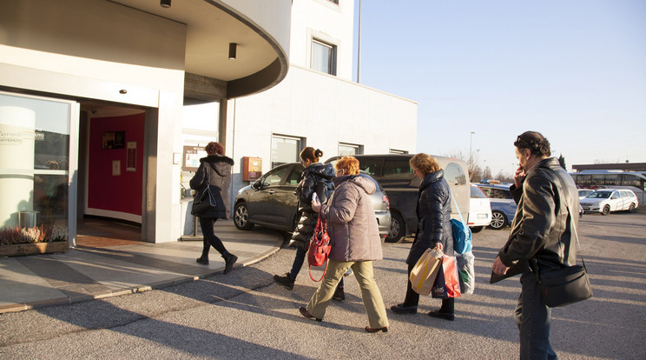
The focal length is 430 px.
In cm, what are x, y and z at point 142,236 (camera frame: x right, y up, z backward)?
(-343, -107, -824)

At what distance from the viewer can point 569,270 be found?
2760 millimetres

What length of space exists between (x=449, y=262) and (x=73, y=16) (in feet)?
21.7

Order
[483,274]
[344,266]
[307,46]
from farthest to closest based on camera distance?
[307,46]
[483,274]
[344,266]

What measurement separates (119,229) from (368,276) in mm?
7572

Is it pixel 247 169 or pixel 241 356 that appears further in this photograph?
pixel 247 169

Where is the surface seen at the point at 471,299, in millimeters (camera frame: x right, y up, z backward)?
(1894, -1519, -5512)

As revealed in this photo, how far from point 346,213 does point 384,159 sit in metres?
6.73

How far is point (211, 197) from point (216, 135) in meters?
7.76

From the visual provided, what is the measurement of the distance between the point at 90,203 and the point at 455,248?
10.2m

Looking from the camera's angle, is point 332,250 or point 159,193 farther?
point 159,193

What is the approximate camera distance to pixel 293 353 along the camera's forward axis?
3.59 meters

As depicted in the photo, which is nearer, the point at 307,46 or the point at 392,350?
the point at 392,350

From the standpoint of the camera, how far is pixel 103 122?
11016 mm

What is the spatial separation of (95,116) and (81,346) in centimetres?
920

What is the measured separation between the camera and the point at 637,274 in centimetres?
739

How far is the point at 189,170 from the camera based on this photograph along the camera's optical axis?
41.8ft

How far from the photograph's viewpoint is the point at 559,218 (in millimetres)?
2822

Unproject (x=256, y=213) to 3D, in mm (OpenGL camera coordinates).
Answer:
(-1514, -762, -9875)

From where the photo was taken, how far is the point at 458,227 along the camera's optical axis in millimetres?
4617

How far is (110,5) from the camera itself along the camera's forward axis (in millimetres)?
7145

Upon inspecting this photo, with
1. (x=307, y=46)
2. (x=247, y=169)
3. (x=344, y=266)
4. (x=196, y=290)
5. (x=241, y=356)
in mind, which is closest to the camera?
(x=241, y=356)

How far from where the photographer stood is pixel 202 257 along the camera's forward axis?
646 cm
